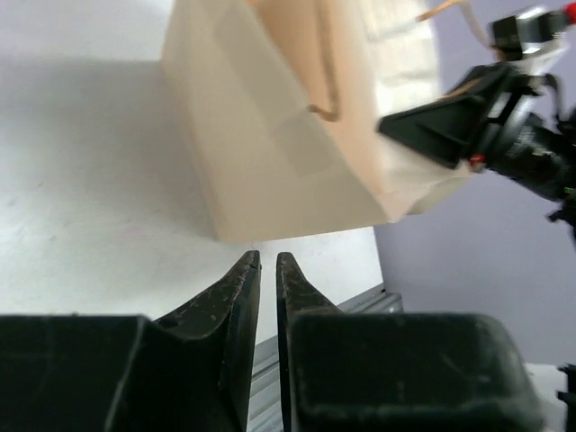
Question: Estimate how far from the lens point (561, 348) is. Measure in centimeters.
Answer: 67.7

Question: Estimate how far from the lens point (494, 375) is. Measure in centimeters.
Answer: 3.1

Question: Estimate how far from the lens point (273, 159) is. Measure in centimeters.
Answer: 30.5

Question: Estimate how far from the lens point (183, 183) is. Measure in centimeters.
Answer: 47.0

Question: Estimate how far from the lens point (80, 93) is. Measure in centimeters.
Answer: 39.0

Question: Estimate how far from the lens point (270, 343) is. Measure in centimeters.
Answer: 54.3

